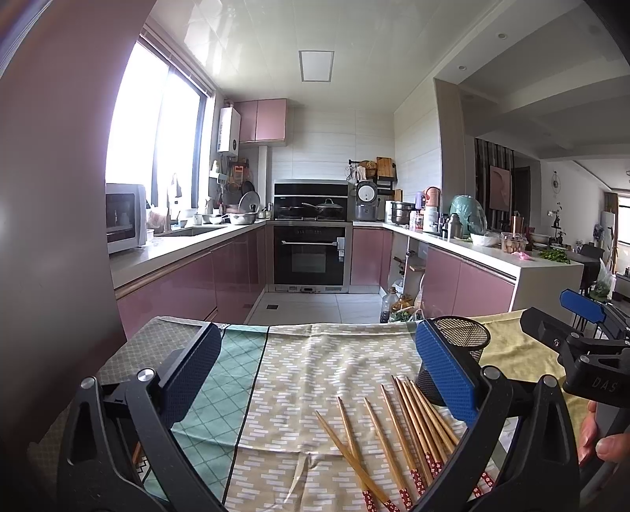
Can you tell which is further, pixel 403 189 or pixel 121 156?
pixel 403 189

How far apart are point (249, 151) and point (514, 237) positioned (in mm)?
2947

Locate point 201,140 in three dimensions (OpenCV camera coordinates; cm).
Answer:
(-120.9, -118.2, 211.3)

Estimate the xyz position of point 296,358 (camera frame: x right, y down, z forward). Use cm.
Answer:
(-3.3, 16.8, 36.6)

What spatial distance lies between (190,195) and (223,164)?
1.777 feet

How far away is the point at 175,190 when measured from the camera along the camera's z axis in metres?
1.289

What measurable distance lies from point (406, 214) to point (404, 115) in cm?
130.6

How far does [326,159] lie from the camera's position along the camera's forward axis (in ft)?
9.546

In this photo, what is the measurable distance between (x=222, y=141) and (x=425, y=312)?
251.1cm

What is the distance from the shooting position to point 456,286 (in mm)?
1101

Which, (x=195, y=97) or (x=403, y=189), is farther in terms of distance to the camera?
(x=403, y=189)

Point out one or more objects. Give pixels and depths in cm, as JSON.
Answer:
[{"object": "kitchen floor", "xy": [307, 307], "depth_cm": 229.5}]

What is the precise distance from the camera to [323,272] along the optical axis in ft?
8.640

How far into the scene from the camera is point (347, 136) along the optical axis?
9.347 ft

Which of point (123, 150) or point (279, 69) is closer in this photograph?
point (123, 150)

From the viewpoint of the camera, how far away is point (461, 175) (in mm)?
1763

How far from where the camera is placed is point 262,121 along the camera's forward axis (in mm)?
2540

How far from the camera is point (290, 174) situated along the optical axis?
2.938 meters
